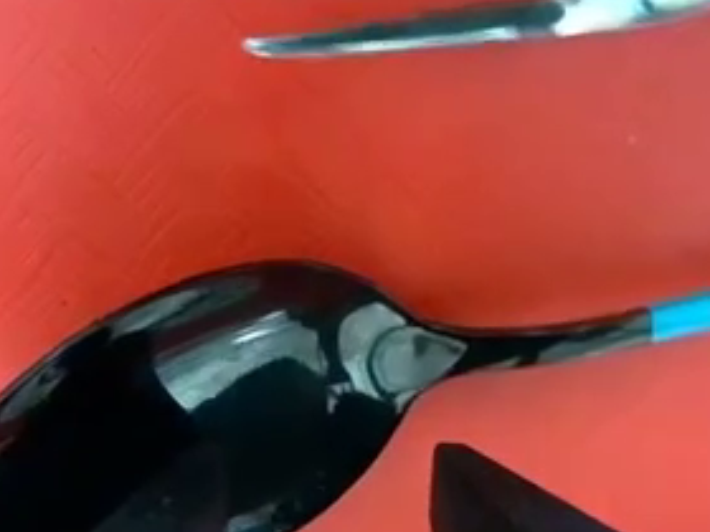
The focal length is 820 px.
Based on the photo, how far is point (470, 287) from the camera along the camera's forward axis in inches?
4.22

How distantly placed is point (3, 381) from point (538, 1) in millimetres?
79

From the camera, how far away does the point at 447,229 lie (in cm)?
10.5

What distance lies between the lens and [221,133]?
0.320ft

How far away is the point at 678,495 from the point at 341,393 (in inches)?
2.13

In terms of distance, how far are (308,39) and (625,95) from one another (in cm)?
3.9

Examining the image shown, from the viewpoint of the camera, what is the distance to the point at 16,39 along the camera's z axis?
9.1 centimetres

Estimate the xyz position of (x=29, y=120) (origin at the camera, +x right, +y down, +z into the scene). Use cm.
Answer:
(-3.8, -1.7, 9.3)

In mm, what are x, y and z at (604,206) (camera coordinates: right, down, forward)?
(31, -7, 108)

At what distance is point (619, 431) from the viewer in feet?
0.380

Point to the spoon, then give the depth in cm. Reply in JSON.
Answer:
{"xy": [186, 429], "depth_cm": 9.7}

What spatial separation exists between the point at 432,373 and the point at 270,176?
0.105 ft

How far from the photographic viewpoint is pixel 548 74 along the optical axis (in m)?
0.102

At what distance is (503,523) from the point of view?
84mm

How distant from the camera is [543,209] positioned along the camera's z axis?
10.6cm
